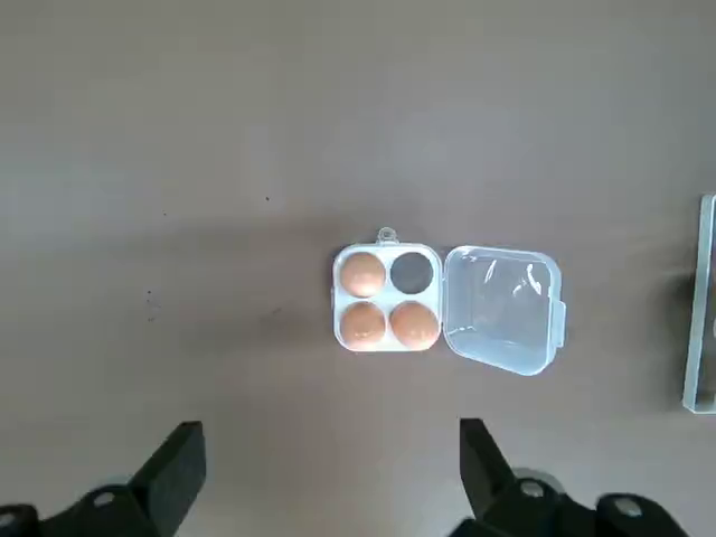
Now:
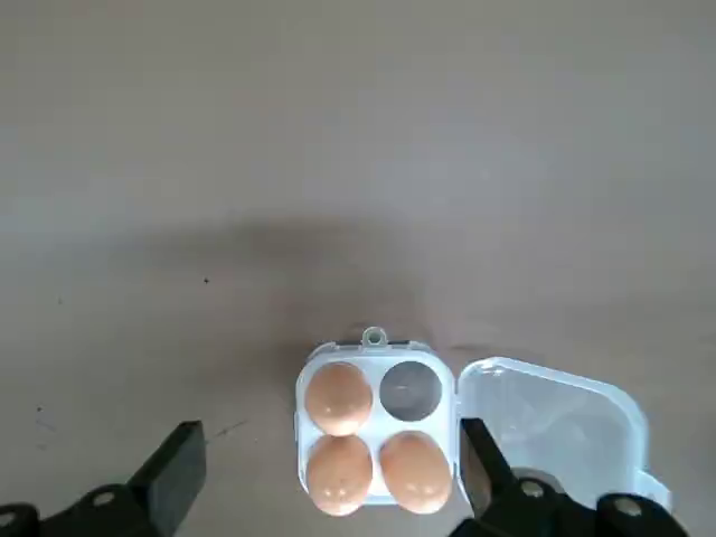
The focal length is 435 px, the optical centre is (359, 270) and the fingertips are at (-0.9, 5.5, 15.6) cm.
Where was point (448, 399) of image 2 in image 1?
[437, 277]
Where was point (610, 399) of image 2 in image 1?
[541, 262]
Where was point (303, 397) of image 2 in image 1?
[338, 276]
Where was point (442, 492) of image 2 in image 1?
[433, 335]
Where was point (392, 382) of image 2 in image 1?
[398, 266]
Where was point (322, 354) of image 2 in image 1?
[351, 248]
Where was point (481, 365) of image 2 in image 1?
[460, 251]
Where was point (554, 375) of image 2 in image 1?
[508, 253]
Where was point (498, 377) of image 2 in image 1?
[473, 261]
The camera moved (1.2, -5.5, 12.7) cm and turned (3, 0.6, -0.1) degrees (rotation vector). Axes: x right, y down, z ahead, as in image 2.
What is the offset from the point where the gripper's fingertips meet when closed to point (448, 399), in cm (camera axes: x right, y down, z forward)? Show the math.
In image 1: (437, 277)
Lens distortion: small
With the camera's turn undone = (437, 277) rotated by (-3, -0.6, 0.1) degrees = (432, 300)
Parallax in y = 300 − 399 = -99 px
Pixels from centre = 300 − 270 = 30 px
Depth = (focal length × move down − pixels from centre × move ahead) / parallax = (435 × (-5.5) − 30 × 12.7) / (-99) = (-2392.5 − 381) / (-99) = -2773.5 / (-99) = 28.0 cm
Right of the camera = (x − centre x) × depth / focal length = (448 − 359) × 28.0 / 435 = 5.7 cm
Down from the camera = (y − centre y) × depth / focal length = (399 − 270) × 28.0 / 435 = 8.3 cm
From the fingertips = (right, down, depth) − fingertips = (5.7, 8.3, 28.0) − (-0.9, 5.5, 15.6) = (6.6, 2.8, 12.4) cm
Between the fingers? no
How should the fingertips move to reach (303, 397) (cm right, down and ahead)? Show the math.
In image 1: (338, 276)
Lens distortion: small
With the camera's turn undone = (338, 276) rotated by (-3, -0.6, 0.1) degrees = (333, 299)
Parallax in y = 299 − 397 = -98 px
Pixels from centre = 299 − 270 = 29 px
Depth = (focal length × move down − pixels from centre × move ahead) / parallax = (435 × (-5.5) − 29 × 12.7) / (-98) = (-2392.5 − 368.3) / (-98) = -2760.8 / (-98) = 28.2 cm
Right of the camera = (x − centre x) × depth / focal length = (303 − 359) × 28.2 / 435 = -3.6 cm
Down from the camera = (y − centre y) × depth / focal length = (397 − 270) × 28.2 / 435 = 8.2 cm
From the fingertips = (right, down, depth) − fingertips = (-3.6, 8.2, 28.2) − (-0.9, 5.5, 15.6) = (-2.7, 2.7, 12.6) cm
Between the fingers? no
